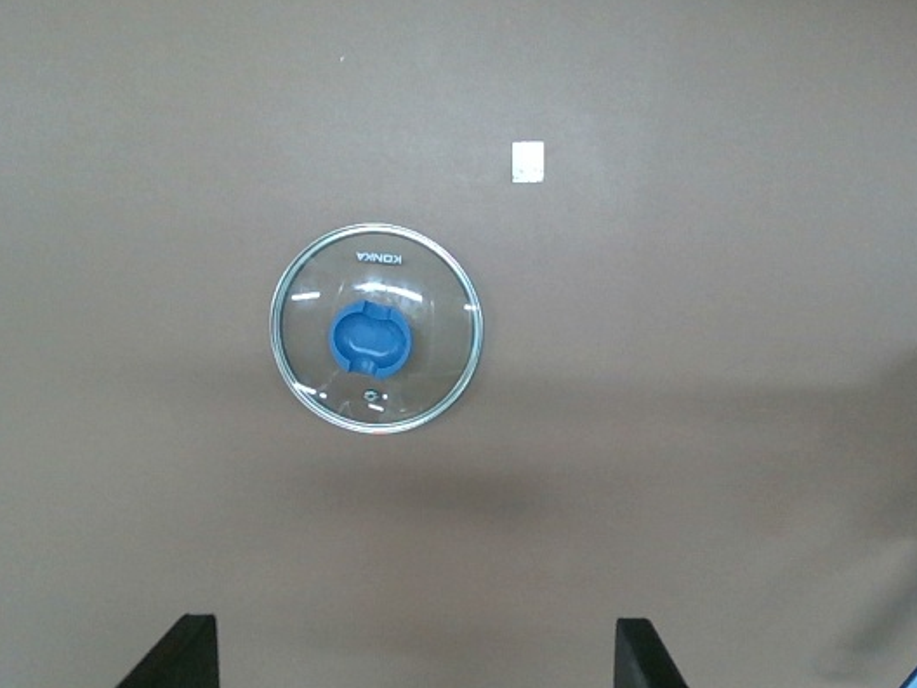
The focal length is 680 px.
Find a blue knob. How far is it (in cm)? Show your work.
Location: (370, 334)
Edges: (331, 330), (411, 348)
Size in the image = sqrt((411 - 331)^2 + (348 - 330)^2) = 82 px
Actual size ≈ 6.3 cm
Depth = focal length * actual size / size in the image = 680 * 6.3 / 82 = 52.2 cm
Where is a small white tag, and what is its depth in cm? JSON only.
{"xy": [528, 155], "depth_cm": 52.3}
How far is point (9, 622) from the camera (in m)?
0.614
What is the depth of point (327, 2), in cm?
49.8
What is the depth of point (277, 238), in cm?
53.7
